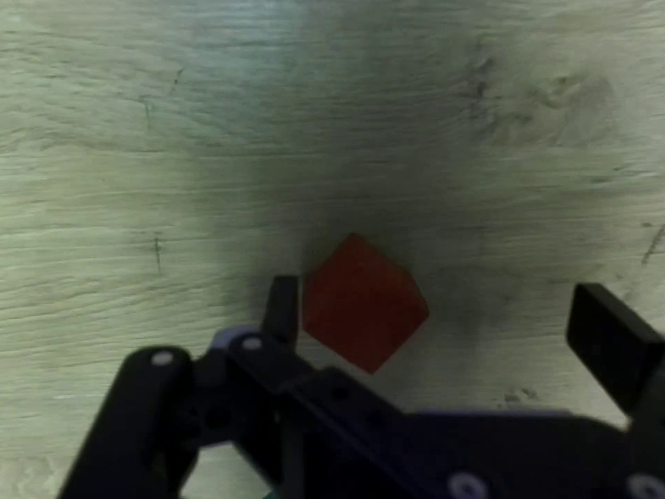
Which is closest to the camera between the point at (366, 447) and the point at (624, 84)? Answer in a sentence.
Answer:
In the depth comparison of the point at (366, 447) and the point at (624, 84), the closer one is the point at (366, 447).
depth of the point at (338, 275)
Answer in a sentence.
Answer:
In this image, the depth of the point at (338, 275) is roughly 8.5 inches.
Judge whether the point at (26, 456) lies more than 7 inches away from the camera.
Answer:
yes
If I'm looking through this camera, how far away is the point at (384, 328)? Answer in a sentence.
Answer:
The picture puts the point at (384, 328) at a depth of 8.3 inches.
